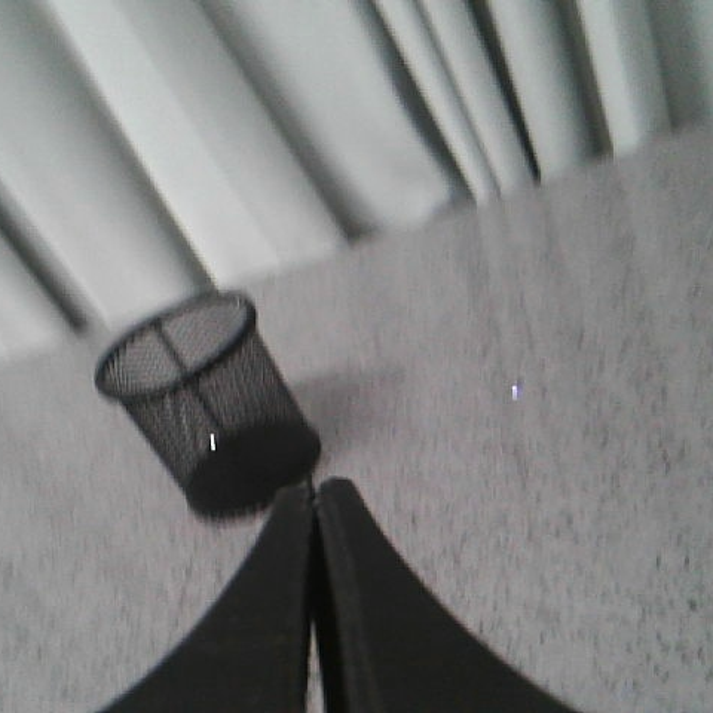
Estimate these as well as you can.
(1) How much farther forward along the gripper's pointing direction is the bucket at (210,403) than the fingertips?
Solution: around 8.3 inches
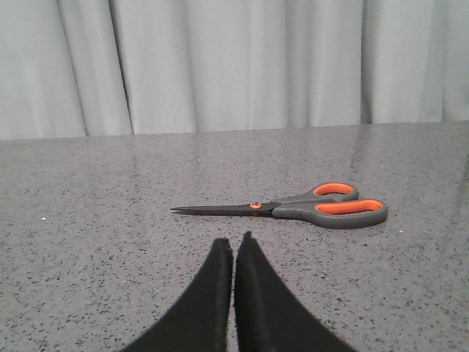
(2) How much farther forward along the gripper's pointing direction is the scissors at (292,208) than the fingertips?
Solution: around 7.9 inches
